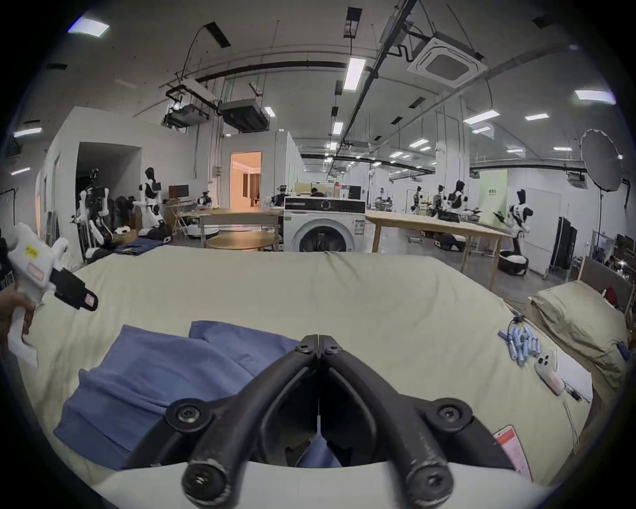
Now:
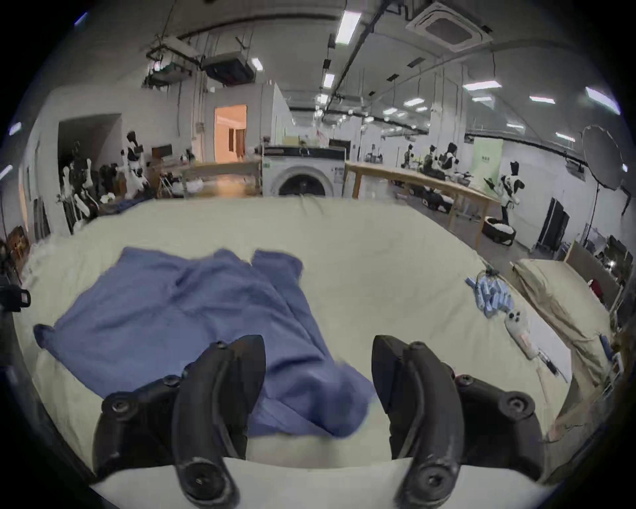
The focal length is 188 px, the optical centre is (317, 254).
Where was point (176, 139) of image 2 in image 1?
[193, 180]
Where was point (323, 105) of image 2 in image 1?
[332, 152]
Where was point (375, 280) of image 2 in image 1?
[421, 349]
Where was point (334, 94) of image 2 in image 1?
[342, 141]
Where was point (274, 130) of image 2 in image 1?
[287, 177]
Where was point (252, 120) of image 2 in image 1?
[266, 167]
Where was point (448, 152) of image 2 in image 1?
[457, 191]
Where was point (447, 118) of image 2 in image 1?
[451, 155]
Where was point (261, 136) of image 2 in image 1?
[276, 184]
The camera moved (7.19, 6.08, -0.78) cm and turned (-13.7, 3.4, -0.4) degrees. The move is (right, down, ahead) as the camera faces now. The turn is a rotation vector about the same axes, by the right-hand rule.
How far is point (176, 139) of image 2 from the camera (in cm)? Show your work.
Match in image 1: (193, 180)
Lens distortion: too large to triangulate
Depth ≈ 394.5 cm
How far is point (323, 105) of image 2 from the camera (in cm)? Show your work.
Match in image 1: (332, 152)
Lens distortion: too large to triangulate
Depth ≈ 620.1 cm
